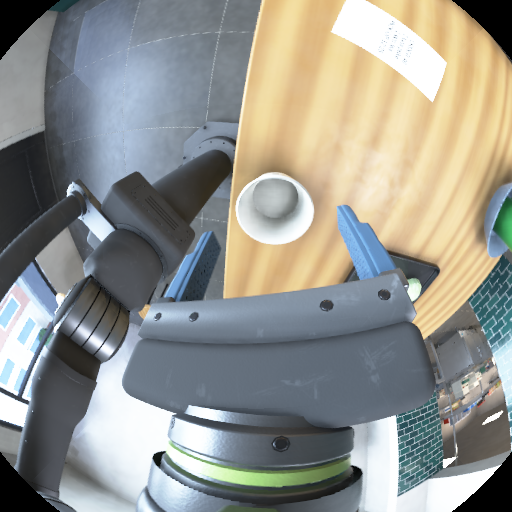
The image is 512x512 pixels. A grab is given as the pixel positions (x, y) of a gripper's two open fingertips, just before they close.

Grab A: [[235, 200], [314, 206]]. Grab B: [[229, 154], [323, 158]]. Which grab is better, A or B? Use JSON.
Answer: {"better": "A", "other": "slips"}

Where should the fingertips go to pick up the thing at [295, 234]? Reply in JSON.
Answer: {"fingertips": [[234, 196], [316, 199]]}

